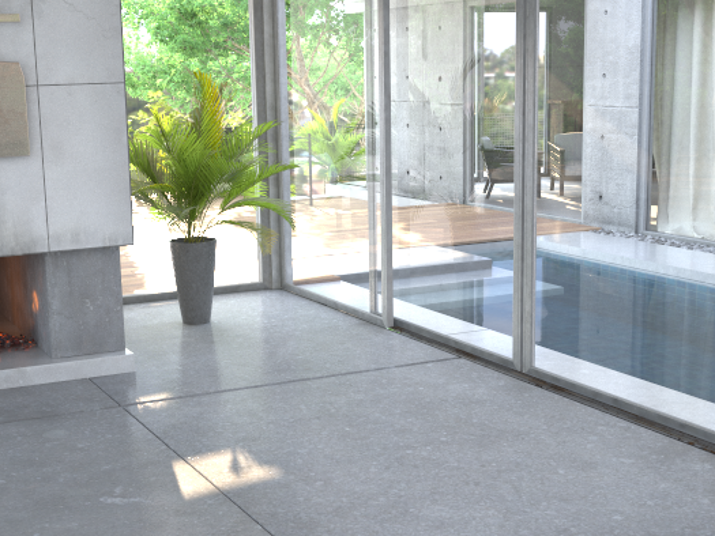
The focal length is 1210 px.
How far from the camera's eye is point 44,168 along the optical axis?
22.3 feet

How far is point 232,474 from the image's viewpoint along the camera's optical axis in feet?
17.5

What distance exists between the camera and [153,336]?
8142 millimetres

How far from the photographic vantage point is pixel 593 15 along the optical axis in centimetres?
619

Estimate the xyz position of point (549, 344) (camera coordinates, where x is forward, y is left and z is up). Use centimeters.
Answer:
(677, -106, -43)

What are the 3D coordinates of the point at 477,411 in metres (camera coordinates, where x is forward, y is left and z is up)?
(6.26, -0.62, -0.74)

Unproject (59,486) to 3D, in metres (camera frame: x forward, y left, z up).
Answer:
(5.19, 1.31, -0.96)

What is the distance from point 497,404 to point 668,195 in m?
1.40

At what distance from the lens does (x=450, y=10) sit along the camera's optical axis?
24.2 ft

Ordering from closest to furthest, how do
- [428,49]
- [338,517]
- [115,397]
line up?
[338,517] → [115,397] → [428,49]

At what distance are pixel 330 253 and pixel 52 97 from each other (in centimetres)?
283

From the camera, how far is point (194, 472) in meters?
5.36

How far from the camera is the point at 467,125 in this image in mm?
7313

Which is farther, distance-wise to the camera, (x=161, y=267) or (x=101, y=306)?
(x=161, y=267)

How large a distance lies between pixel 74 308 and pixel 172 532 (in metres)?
2.75

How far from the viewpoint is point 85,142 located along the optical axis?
6870 mm

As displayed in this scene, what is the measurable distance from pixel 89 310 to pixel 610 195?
3097mm

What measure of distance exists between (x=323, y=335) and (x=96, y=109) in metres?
2.22

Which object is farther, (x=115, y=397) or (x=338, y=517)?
(x=115, y=397)

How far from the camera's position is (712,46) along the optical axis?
548 centimetres

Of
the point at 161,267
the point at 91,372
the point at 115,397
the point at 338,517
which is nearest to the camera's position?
the point at 338,517

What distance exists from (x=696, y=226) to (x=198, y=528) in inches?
105

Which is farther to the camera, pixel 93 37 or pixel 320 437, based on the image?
pixel 93 37
